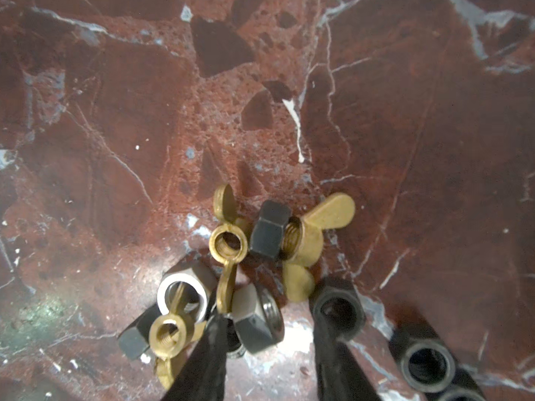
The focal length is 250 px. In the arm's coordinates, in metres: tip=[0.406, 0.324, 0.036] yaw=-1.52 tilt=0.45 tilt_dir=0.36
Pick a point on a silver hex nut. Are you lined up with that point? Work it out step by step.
Silver hex nut: pixel (183, 289)
Where the gripper would land: (272, 321)
Offset right in the picture: about -0.041 m
Offset up in the picture: about 0.005 m
Picture right, in the arm's axes = (cos(yaw), sin(yaw)) = (cos(-1.52), sin(-1.52)) = (0.051, -0.999)
Picture up, in the arm's axes = (-sin(yaw), cos(yaw)) = (0.999, 0.051)
Move = offset right * picture right + offset up * picture up = -0.041 * (0.051, -0.999) + 0.005 * (0.999, 0.051) = (0.003, 0.041) m
Target = tip + move = (0.406, 0.324) + (0.003, 0.041) = (0.409, 0.365) m
Distance to move = sqrt(0.003^2 + 0.041^2) = 0.041 m
Lined up (within 0.02 m)? 0.041 >= 0.02, so no
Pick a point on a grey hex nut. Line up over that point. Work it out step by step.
Grey hex nut: pixel (257, 324)
Where the gripper would land: (272, 321)
Offset right in the picture: about -0.005 m
Offset up in the picture: about -0.001 m
Picture right, in the arm's axes = (cos(yaw), sin(yaw)) = (cos(-1.52), sin(-1.52)) = (0.051, -0.999)
Picture up, in the arm's axes = (-sin(yaw), cos(yaw)) = (0.999, 0.051)
Move = offset right * picture right + offset up * picture up = -0.005 * (0.051, -0.999) + (-0.001) * (0.999, 0.051) = (-0.001, 0.005) m
Target = tip + move = (0.406, 0.324) + (-0.001, 0.005) = (0.405, 0.329) m
Distance to move = sqrt((-0.001)^2 + 0.005^2) = 0.005 m
Lined up already (within 0.02 m)? 0.005 < 0.02, so yes
